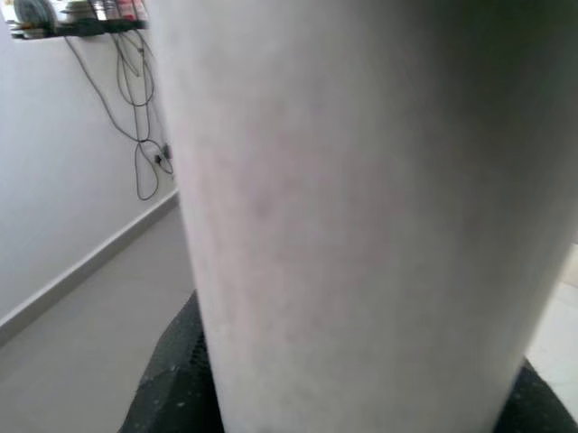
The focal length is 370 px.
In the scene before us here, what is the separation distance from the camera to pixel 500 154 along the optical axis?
42mm

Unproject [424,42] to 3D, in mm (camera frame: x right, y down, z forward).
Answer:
(14, -17, 38)

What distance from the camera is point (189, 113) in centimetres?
4.9

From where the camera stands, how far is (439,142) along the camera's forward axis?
42 millimetres

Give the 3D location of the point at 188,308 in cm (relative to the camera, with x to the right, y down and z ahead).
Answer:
(-2.1, 2.0, 7.7)

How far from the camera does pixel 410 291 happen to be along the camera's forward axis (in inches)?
1.92

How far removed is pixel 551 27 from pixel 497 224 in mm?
22

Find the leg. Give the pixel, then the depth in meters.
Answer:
(361,208), 0.045 meters

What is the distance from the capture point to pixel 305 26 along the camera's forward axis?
0.040 m

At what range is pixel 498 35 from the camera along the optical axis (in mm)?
35

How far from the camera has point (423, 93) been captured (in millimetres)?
40

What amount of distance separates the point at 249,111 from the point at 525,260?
0.041 m

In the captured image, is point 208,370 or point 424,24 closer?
point 424,24

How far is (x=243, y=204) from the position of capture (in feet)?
0.163

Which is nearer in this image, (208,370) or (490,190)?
(490,190)

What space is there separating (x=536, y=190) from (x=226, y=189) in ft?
0.126

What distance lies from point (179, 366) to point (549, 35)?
0.068m

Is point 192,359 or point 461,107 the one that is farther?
point 192,359
